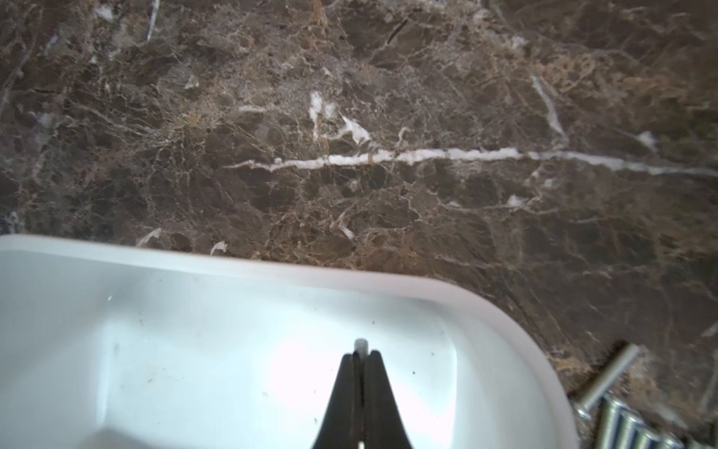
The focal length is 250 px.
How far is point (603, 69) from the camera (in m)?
0.135
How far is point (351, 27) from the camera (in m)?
0.153
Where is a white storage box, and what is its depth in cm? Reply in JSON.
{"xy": [158, 350], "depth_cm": 16.1}
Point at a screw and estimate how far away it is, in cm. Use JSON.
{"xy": [626, 356], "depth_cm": 12.6}
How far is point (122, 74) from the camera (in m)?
0.172
